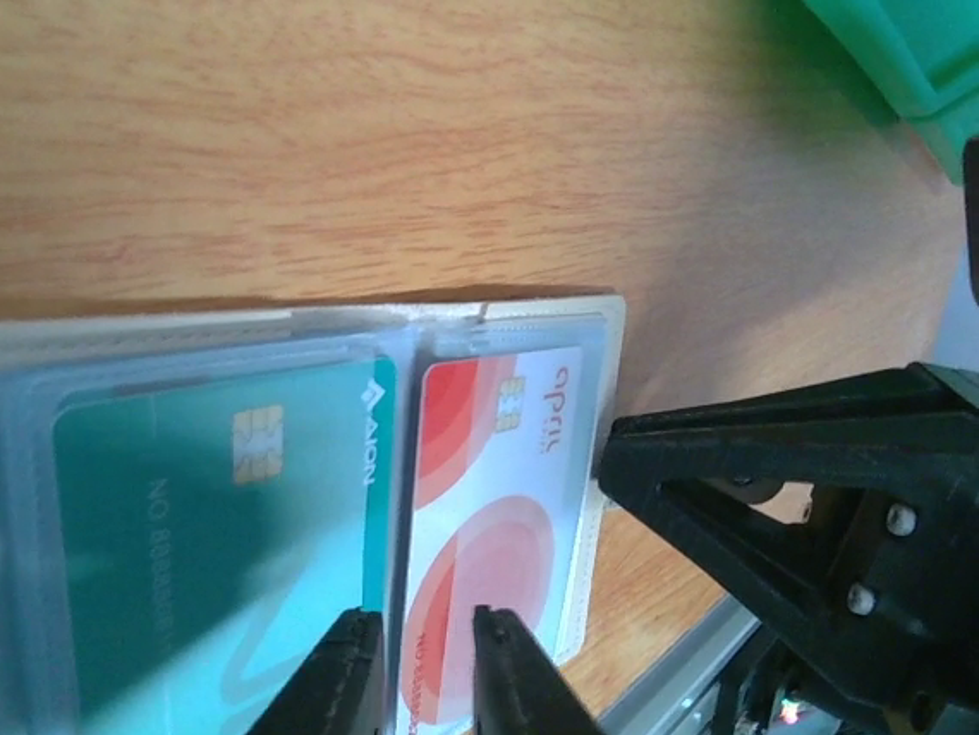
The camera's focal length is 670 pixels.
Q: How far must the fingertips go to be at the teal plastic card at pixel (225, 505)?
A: approximately 35mm
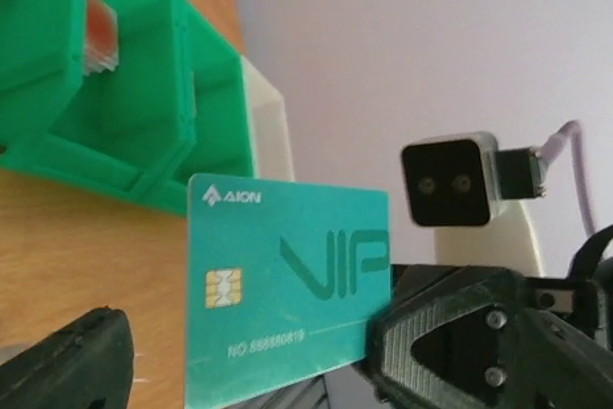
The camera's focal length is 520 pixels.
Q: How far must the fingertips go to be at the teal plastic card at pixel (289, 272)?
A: approximately 47mm
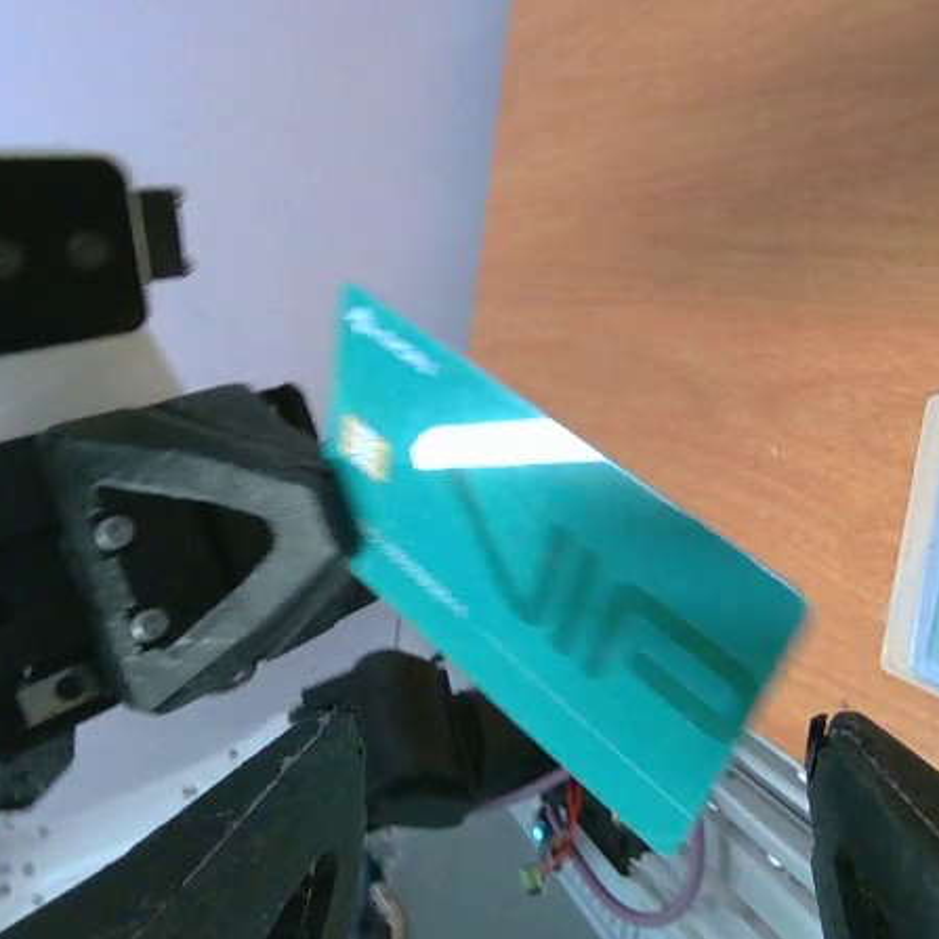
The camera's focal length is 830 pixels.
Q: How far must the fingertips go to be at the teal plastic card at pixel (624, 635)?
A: approximately 20mm
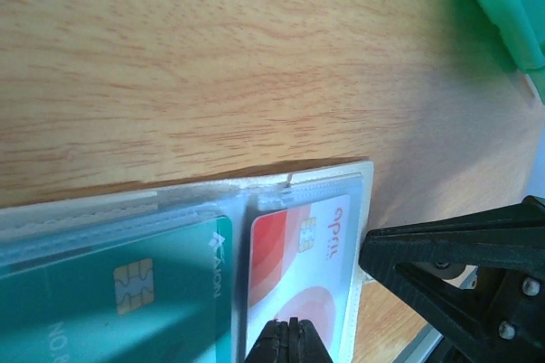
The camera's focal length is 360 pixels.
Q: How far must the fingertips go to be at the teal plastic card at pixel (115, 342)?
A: approximately 43mm
